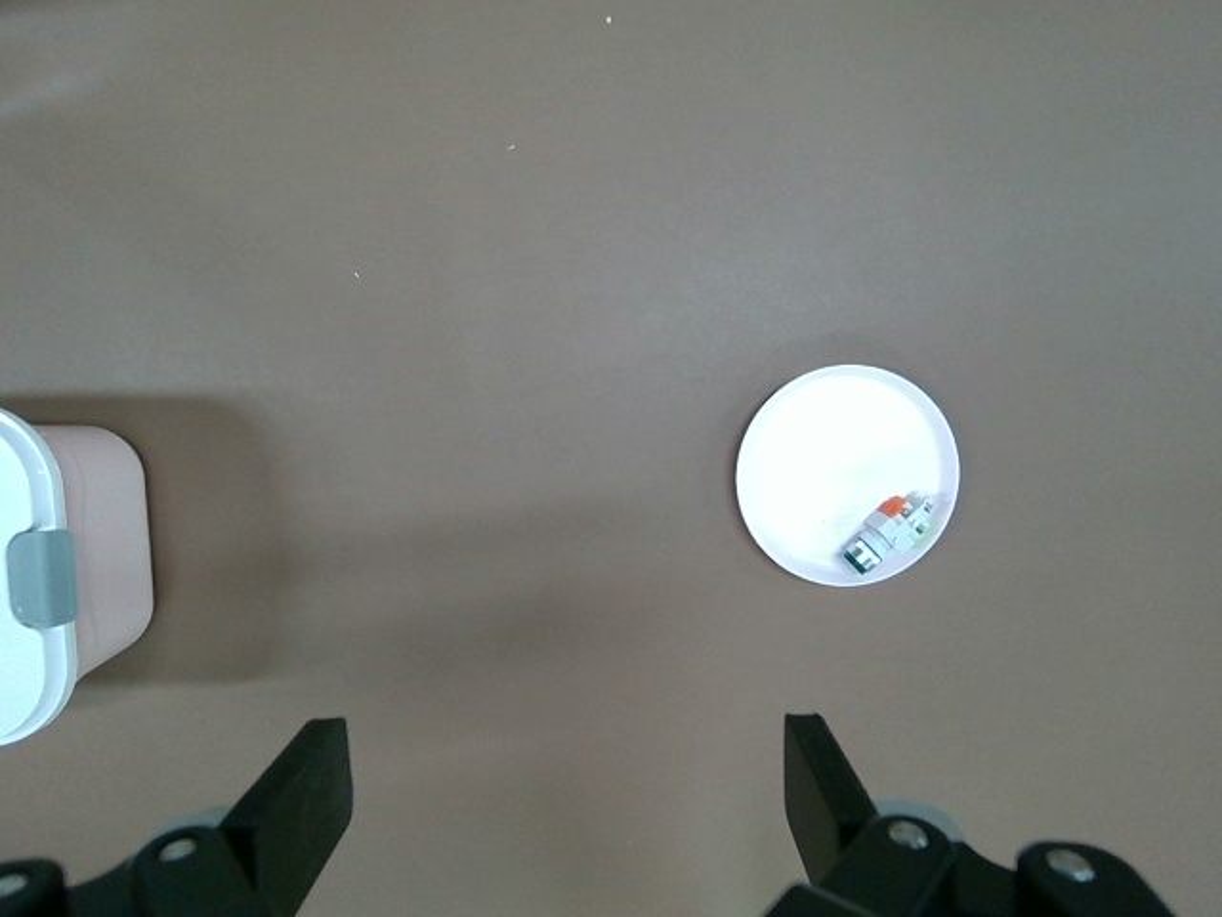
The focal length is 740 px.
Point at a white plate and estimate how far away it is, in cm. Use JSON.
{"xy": [850, 438], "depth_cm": 62.0}
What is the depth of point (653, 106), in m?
0.603
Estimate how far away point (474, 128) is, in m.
0.609
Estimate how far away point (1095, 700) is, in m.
0.644
